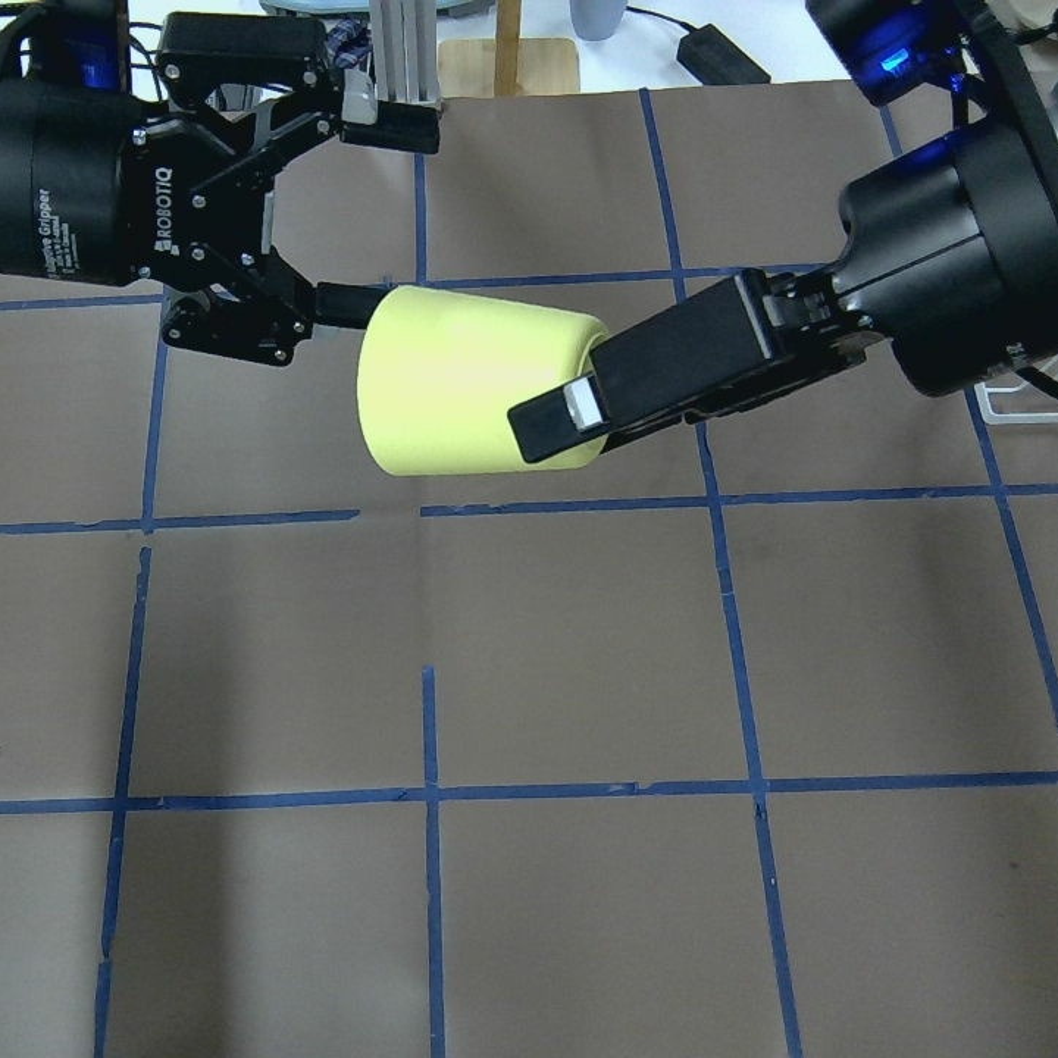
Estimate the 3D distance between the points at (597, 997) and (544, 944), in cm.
4.9
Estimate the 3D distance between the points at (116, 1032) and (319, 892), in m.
0.169
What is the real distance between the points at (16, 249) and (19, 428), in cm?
59.3
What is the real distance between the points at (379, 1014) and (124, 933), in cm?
19.7
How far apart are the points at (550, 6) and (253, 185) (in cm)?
100.1
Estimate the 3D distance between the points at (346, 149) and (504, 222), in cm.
18.9
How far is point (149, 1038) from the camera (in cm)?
72.3
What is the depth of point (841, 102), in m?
1.047
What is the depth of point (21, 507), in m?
0.907
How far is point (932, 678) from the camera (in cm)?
80.3
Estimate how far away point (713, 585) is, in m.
0.841
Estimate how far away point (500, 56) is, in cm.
113.4
